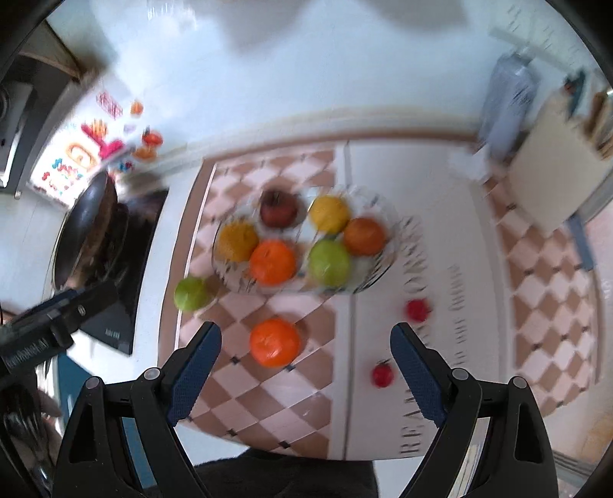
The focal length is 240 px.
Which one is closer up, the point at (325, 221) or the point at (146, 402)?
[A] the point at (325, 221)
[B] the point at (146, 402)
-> B
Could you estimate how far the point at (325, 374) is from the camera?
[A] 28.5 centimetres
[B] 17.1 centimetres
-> A
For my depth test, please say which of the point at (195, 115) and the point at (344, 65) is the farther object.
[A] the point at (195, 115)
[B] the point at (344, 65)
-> A
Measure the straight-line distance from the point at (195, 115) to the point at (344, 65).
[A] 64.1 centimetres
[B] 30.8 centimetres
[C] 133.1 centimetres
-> B
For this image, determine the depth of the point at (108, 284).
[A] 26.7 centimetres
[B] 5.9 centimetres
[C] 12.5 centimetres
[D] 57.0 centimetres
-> C
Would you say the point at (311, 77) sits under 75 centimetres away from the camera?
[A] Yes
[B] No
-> A
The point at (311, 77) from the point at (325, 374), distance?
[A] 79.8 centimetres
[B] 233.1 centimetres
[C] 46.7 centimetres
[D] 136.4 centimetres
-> C
